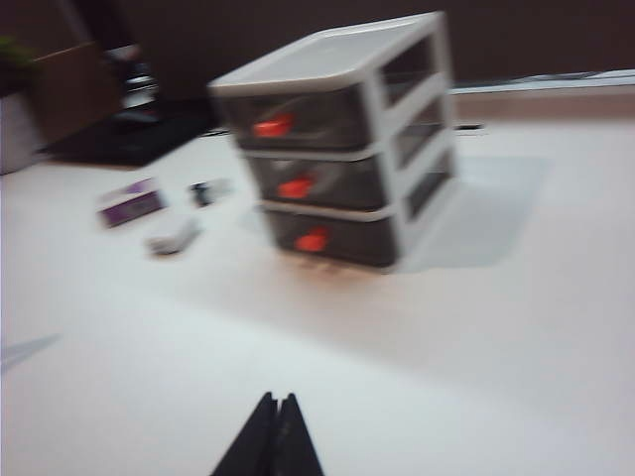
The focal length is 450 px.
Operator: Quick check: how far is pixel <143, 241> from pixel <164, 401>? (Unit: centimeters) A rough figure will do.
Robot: Approximately 25 cm.
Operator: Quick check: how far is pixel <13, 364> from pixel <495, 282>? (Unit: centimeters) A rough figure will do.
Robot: Approximately 38 cm.
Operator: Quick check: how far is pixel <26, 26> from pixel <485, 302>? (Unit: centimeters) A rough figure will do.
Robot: Approximately 133 cm.
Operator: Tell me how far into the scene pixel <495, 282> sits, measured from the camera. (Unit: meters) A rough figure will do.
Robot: Approximately 0.32 m.
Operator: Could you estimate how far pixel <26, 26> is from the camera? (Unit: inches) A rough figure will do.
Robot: Approximately 45 in.
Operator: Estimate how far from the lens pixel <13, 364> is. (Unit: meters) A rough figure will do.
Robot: Approximately 0.37 m.
